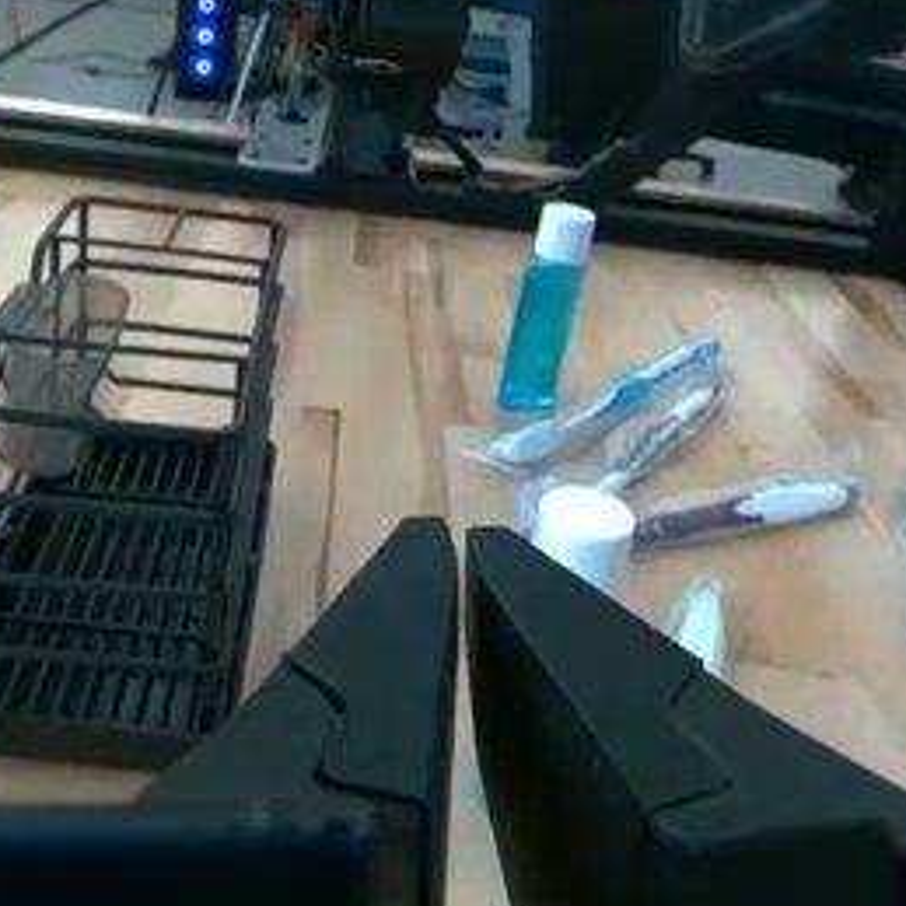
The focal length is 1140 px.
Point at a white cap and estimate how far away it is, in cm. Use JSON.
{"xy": [582, 519], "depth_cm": 26.9}
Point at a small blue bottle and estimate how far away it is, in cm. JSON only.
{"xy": [568, 222], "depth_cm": 49.3}
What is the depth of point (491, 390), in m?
0.56
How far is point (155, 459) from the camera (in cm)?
44.1
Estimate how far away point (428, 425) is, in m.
0.52
